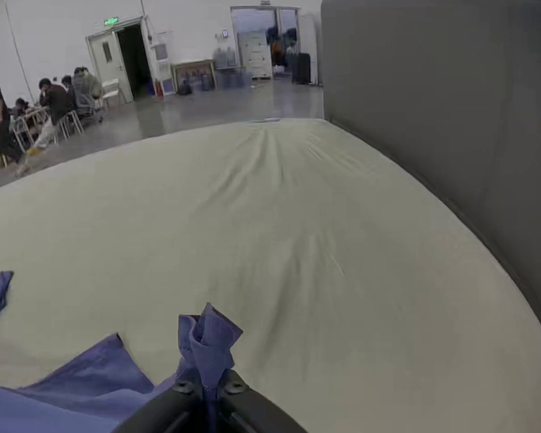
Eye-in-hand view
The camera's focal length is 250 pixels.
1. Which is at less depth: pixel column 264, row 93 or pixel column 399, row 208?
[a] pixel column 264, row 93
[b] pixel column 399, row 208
b
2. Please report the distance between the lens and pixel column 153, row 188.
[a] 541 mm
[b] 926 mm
a
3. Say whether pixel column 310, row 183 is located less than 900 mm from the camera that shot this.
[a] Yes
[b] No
a
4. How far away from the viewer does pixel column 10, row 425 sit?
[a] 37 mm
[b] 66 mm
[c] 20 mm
b
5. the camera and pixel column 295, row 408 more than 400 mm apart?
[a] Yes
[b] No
b
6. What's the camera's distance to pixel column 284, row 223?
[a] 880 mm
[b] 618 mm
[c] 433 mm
c
